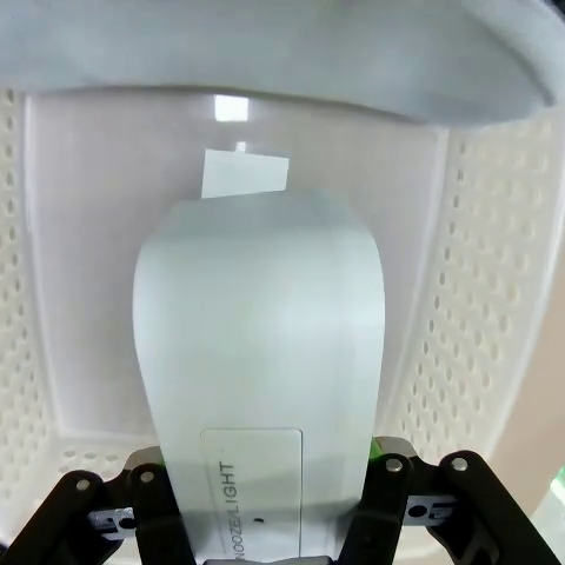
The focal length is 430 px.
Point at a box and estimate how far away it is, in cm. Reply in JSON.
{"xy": [118, 177], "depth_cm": 17.3}
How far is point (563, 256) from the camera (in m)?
0.195
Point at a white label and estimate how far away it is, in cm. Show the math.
Position in the image: (245, 174)
Opposite edges: (203, 172), (288, 164)
Apparent size = sqrt((288 - 203)^2 + (172 - 164)^2) = 85 px
Physical size ≈ 3.6 cm
Depth = focal length * physical size / apparent size = 430 * 3.6 / 85 = 18.2 cm
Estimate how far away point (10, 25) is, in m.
0.098
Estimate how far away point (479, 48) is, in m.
0.095
